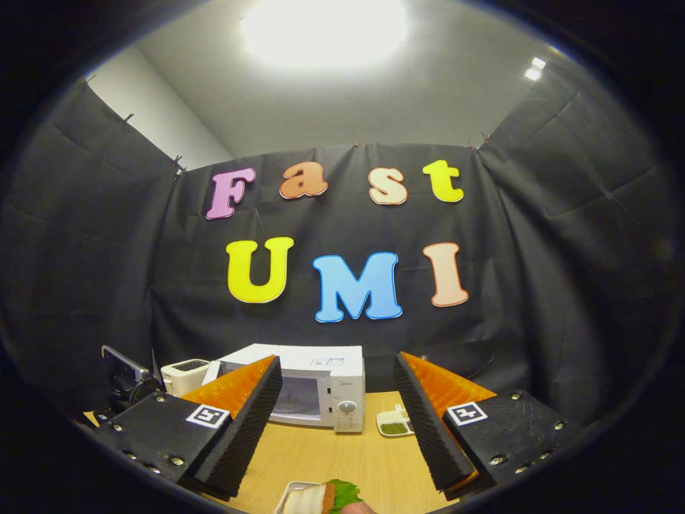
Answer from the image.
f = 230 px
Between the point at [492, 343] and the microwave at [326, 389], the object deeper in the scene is the point at [492, 343].
